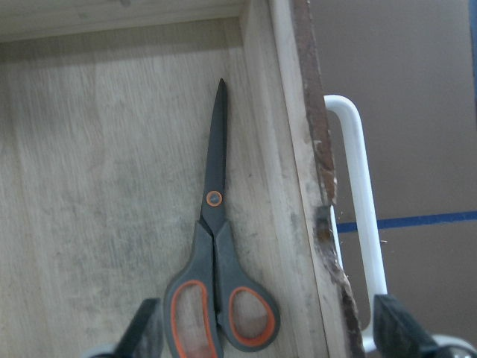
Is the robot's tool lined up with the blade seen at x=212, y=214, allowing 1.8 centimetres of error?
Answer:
No.
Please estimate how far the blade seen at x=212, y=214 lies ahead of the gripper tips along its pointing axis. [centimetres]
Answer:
Approximately 7.1 centimetres.
